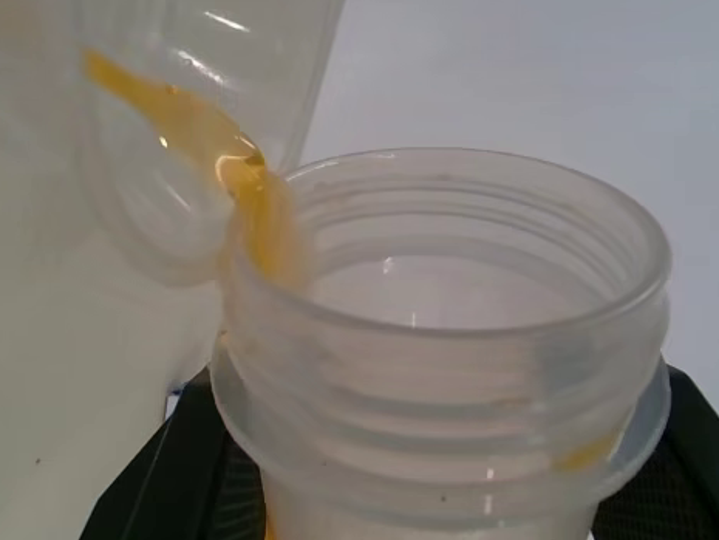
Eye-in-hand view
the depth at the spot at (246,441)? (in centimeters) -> About 6.9 cm from the camera.
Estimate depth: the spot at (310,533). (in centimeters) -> About 7.3 cm.
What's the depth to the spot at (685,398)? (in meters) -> It's 0.073 m away.
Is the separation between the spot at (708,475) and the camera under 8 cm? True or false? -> true
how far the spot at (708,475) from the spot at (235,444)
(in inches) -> Estimated: 2.0 in.
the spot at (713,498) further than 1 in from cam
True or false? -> true
